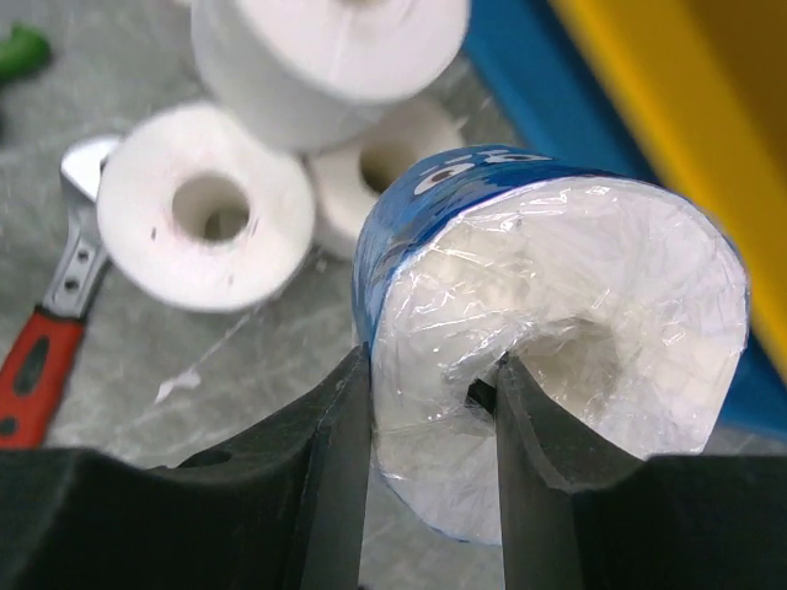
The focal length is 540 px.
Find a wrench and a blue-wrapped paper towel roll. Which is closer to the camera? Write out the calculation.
Wrench: at (25, 396), depth ≈ 34.1 cm
Blue-wrapped paper towel roll: at (536, 257), depth ≈ 13.4 cm
Compare the depths: 13.4 < 34.1
Closer to the camera: blue-wrapped paper towel roll
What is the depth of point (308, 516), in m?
0.077
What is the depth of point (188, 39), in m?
0.344
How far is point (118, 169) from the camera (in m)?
0.275
